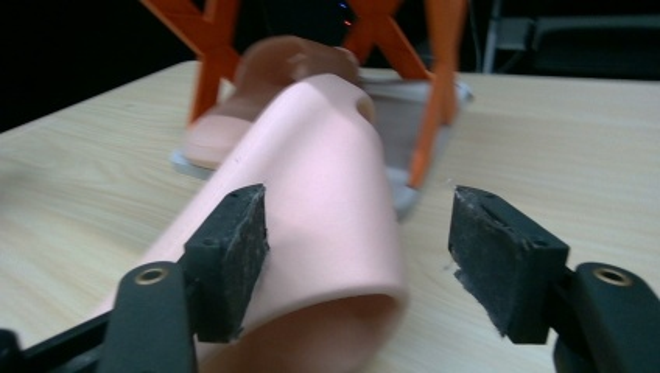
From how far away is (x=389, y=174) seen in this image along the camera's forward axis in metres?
0.262

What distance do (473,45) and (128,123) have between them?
2.009 metres

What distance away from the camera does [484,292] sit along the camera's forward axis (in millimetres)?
81

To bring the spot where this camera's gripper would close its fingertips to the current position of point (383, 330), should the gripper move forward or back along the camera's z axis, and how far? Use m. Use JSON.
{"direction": "forward", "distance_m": 0.040}

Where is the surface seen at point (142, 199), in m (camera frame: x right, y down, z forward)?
(-0.163, 0.012, 0.294)

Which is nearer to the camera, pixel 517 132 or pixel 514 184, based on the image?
pixel 514 184

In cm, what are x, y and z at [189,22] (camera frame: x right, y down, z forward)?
(-13.0, -15.2, 31.2)

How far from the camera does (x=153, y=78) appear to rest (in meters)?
0.623

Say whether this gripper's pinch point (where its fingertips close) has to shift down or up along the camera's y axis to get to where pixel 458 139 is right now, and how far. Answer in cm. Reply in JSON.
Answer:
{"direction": "up", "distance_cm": 5.1}

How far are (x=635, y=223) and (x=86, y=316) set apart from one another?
1.116ft

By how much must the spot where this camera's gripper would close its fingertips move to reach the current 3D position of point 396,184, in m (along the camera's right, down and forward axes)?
(0.040, -0.008, 0.138)

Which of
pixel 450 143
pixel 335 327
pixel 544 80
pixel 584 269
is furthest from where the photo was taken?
pixel 544 80

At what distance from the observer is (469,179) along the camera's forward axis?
266 mm

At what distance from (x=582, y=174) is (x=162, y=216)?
32.8cm

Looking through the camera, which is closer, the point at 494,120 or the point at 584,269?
the point at 584,269

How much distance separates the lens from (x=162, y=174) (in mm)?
325

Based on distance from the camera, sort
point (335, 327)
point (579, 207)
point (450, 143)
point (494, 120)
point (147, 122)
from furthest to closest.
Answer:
point (147, 122)
point (494, 120)
point (450, 143)
point (579, 207)
point (335, 327)

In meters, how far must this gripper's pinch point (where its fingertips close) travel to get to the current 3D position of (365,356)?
0.083

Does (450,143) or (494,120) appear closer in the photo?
(450,143)

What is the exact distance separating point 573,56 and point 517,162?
107.0cm

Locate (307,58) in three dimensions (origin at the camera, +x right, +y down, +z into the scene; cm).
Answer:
(-2.2, -12.7, 33.6)

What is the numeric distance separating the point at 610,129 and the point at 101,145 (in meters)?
0.533

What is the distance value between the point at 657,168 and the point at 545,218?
11.1 centimetres

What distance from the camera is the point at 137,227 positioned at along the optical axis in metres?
0.262

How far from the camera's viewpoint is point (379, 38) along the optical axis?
0.415m

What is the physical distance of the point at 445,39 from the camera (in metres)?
0.220

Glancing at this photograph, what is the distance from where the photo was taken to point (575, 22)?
1546 mm
